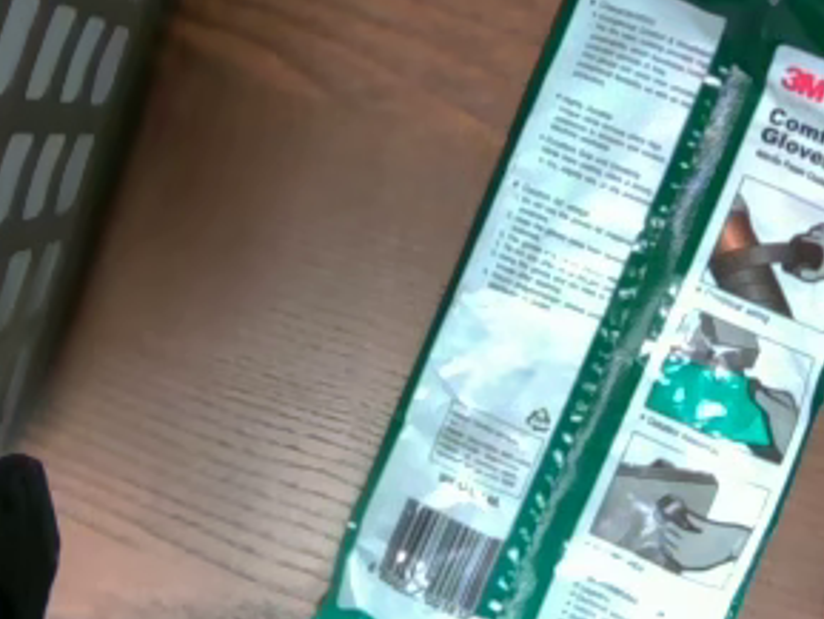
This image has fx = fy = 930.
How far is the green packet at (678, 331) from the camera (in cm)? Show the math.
Real size ≈ 13.2 cm
Opposite edges: (469, 245), (822, 391)
Apparent size = sqrt((822 - 469)^2 + (391 - 245)^2) = 382 px
Distance = focal length * real size / apparent size = 930 * 13.2 / 382 = 32.1 cm
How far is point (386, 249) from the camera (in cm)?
33.8
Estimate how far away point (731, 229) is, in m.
0.312
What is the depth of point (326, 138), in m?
0.341
